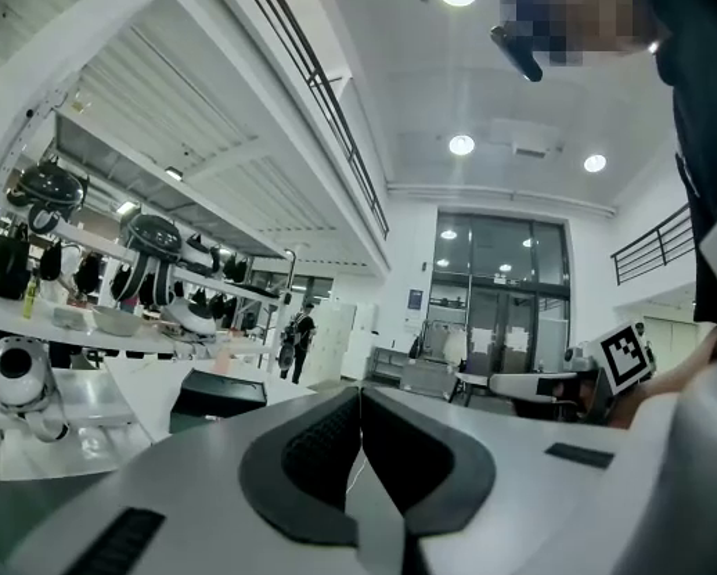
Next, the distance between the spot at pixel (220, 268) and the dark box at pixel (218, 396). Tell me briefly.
Approximately 1.59 m.

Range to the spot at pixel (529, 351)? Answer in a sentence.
I'd estimate 3.70 m.

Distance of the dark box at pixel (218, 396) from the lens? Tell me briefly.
About 0.47 m from the camera.

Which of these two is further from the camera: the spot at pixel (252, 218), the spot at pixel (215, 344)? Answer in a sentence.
The spot at pixel (252, 218) is more distant.

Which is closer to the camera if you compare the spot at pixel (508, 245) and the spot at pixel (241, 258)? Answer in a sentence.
The spot at pixel (241, 258) sits closer.

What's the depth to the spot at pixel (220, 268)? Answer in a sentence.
The camera is 1.72 m from the spot at pixel (220, 268).

